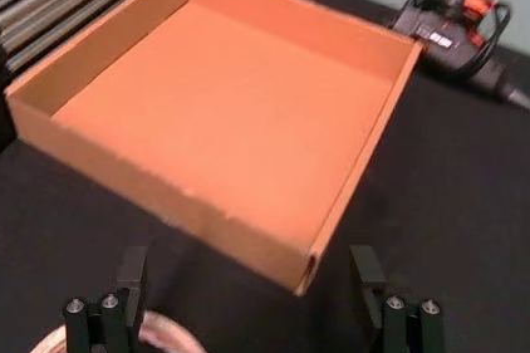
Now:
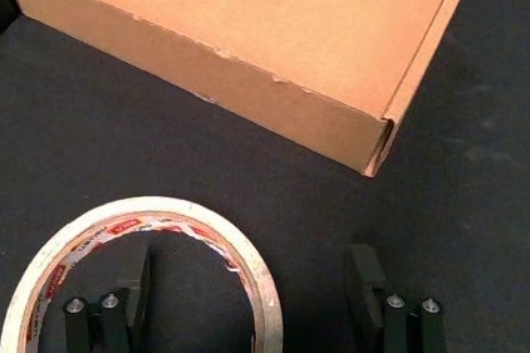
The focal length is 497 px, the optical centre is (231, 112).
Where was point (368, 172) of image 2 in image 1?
[298, 293]
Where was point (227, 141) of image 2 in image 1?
[187, 260]
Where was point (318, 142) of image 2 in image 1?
[260, 265]
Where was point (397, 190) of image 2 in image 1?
[321, 307]
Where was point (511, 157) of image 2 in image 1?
[410, 281]
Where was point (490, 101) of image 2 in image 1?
[397, 232]
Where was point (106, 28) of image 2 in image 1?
[92, 160]
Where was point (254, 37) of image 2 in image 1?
[213, 169]
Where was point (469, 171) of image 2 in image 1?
hidden
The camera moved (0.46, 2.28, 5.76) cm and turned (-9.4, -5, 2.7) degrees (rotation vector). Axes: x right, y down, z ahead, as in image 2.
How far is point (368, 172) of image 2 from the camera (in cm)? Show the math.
Same point in image 1: (298, 293)
Lens distortion: small
With the camera's turn undone = (298, 293) rotated by (9.4, 5, -2.7) degrees = (345, 203)
Shift in y = 203 - 172 = 31 px
Pixels from centre = 203 - 112 = 91 px
Depth = (focal length * move down - pixels from centre * move ahead) / shift = (497 * 2.28 - 91 * 5.76) / 31 = (1133.16 - 524.16) / 31 = 609 / 31 = 19.6 cm
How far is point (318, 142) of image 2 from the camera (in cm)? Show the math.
Same point in image 1: (260, 265)
Lens distortion: small
With the camera's turn undone = (260, 265) rotated by (9.4, 5, -2.7) degrees = (307, 178)
Shift in y = 178 - 142 = 36 px
Pixels from centre = 178 - 112 = 66 px
Depth = (focal length * move down - pixels from centre * move ahead) / shift = (497 * 2.28 - 66 * 5.76) / 36 = (1133.16 - 380.16) / 36 = 753 / 36 = 20.9 cm
